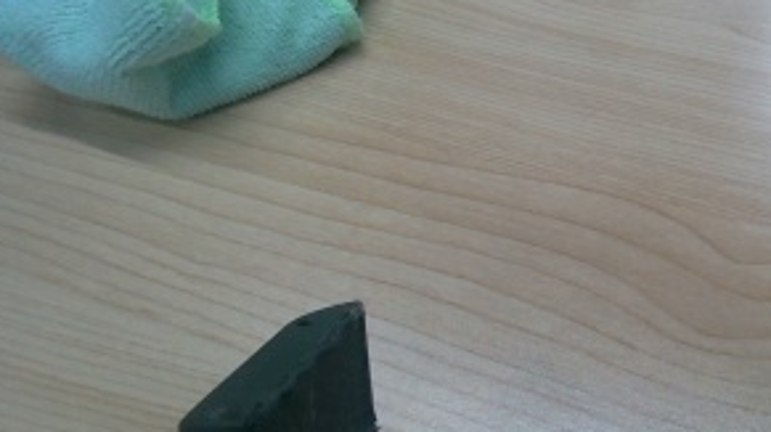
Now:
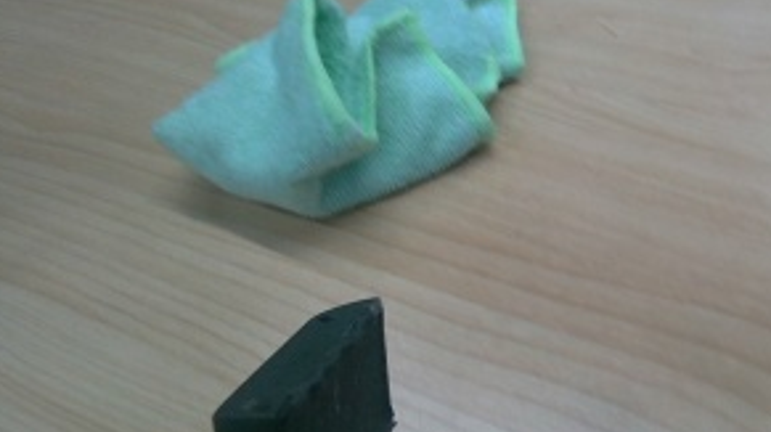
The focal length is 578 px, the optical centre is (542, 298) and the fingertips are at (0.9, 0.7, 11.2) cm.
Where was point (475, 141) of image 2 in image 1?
[341, 37]
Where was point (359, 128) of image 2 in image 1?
[191, 9]
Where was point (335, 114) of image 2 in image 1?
out of view
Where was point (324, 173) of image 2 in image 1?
[166, 66]
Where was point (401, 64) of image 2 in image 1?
out of view
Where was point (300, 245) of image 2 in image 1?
[154, 150]
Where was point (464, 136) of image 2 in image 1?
[328, 30]
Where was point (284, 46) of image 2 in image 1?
out of view
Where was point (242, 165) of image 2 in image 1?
[70, 58]
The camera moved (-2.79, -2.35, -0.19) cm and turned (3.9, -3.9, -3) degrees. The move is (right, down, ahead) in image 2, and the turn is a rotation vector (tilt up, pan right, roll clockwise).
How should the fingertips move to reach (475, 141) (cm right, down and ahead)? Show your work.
Same point in image 1: (341, 37)
Lens distortion: small
With the camera's turn undone = (341, 37) rotated by (-3.9, 3.9, 3) degrees = (401, 79)
Parallax in x = 401 - 475 = -74 px
Pixels from centre = 401 - 542 = -141 px
Depth = (focal length * move right - pixels from centre * move ahead) / parallax = (578 * (-2.79) - (-141) * (-0.19)) / (-74) = (-1612.62 - 26.79) / (-74) = -1639.41 / (-74) = 22.2 cm
Right of the camera = (x - centre x) * depth / focal length = (475 - 542) * 22.2 / 578 = -2.6 cm
Down from the camera = (y - centre y) * depth / focal length = (141 - 298) * 22.2 / 578 = -6.0 cm
Offset = (right, down, depth) - fingertips = (-2.6, -6.0, 22.2) - (0.9, 0.7, 11.2) = (-3.5, -6.7, 11.0) cm
Between the fingers? no
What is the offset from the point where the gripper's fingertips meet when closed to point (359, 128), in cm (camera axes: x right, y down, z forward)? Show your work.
Same point in image 1: (191, 9)
Lens distortion: small
With the camera's turn undone = (191, 9) rotated by (-3.9, 3.9, 3) degrees = (266, 50)
Parallax in x = 266 - 359 = -93 px
Pixels from centre = 266 - 542 = -276 px
Depth = (focal length * move right - pixels from centre * move ahead) / parallax = (578 * (-2.79) - (-276) * (-0.19)) / (-93) = (-1612.62 - 52.44) / (-93) = -1665.06 / (-93) = 17.9 cm
Right of the camera = (x - centre x) * depth / focal length = (359 - 542) * 17.9 / 578 = -5.7 cm
Down from the camera = (y - centre y) * depth / focal length = (128 - 298) * 17.9 / 578 = -5.3 cm
Offset = (right, down, depth) - fingertips = (-5.7, -5.3, 17.9) - (0.9, 0.7, 11.2) = (-6.6, -6.0, 6.7) cm
Between the fingers? no
